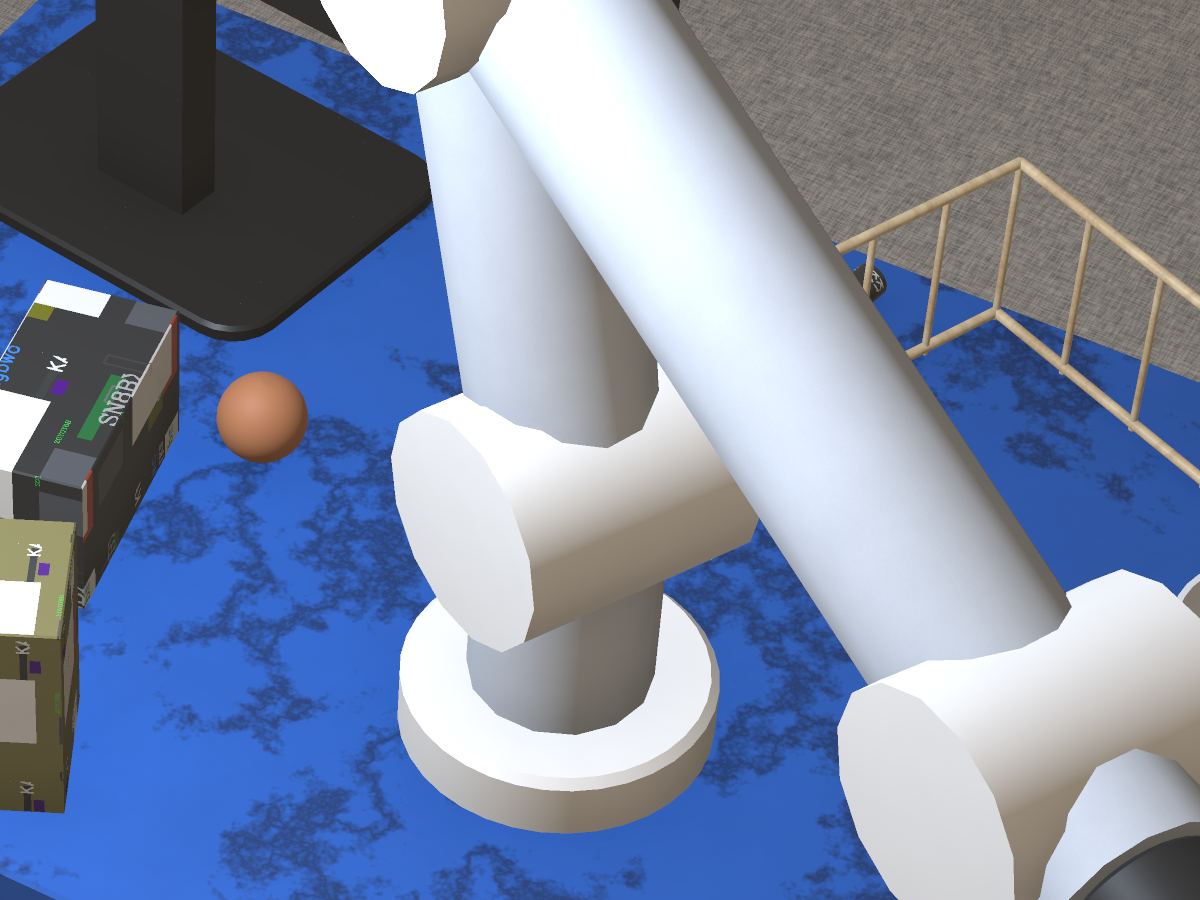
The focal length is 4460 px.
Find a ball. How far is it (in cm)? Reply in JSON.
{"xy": [262, 417], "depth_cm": 206.3}
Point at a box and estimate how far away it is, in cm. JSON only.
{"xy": [87, 415], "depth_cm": 199.7}
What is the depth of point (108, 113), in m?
2.20
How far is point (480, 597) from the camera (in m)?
1.86
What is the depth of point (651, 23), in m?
1.72
